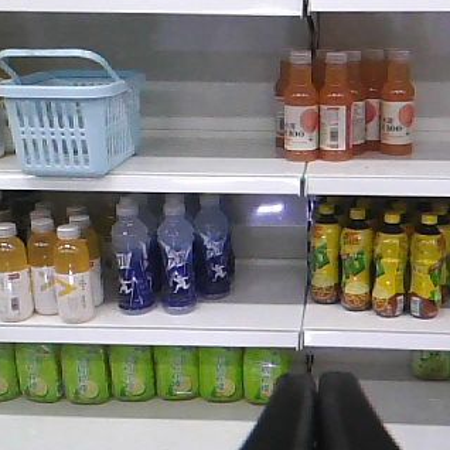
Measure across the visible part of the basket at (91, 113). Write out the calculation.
True size ~ 24.0 cm
Opposite edges: (7, 113), (139, 113)
Apparent size = 139 - 7 = 132 px
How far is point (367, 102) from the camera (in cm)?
136.2
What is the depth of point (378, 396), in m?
1.543
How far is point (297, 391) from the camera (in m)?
0.107
